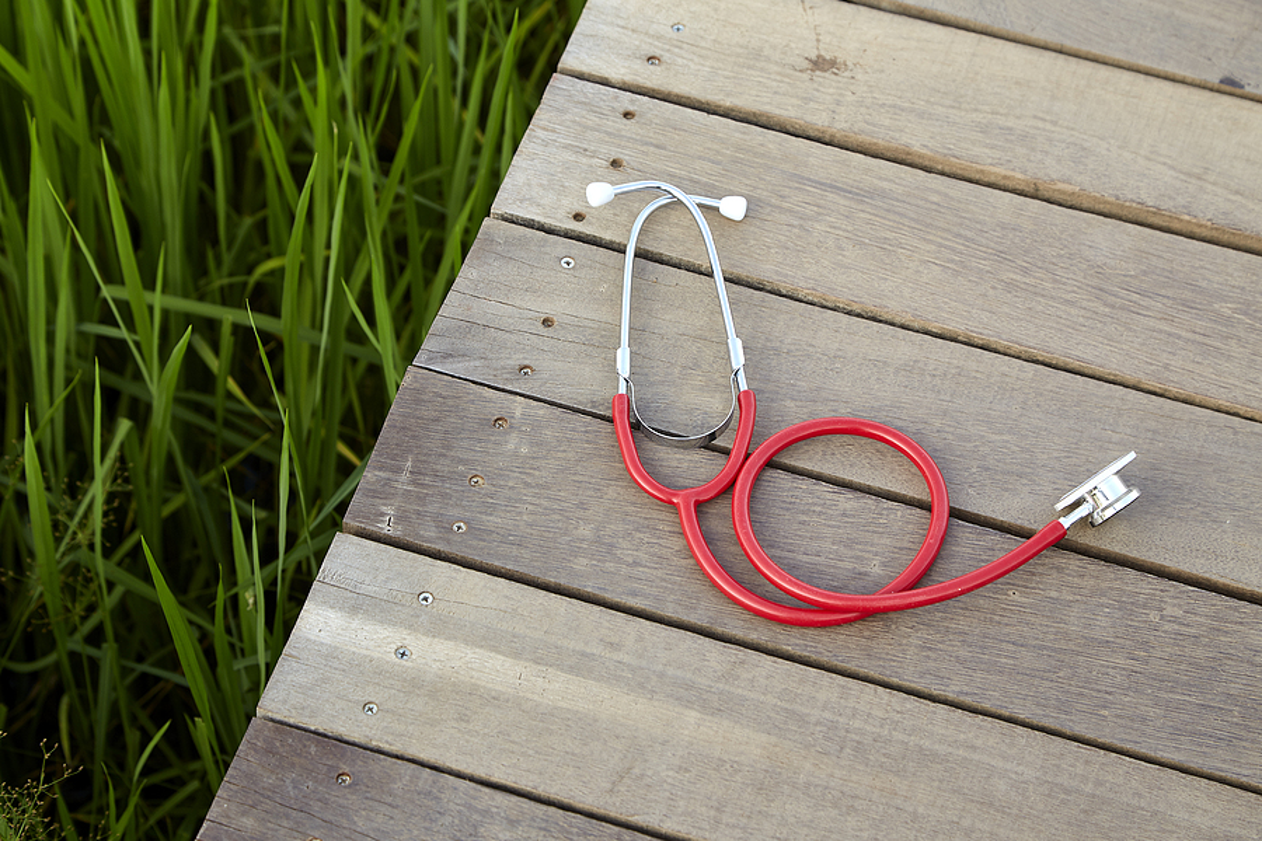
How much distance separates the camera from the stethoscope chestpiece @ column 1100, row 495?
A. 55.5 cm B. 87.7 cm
B

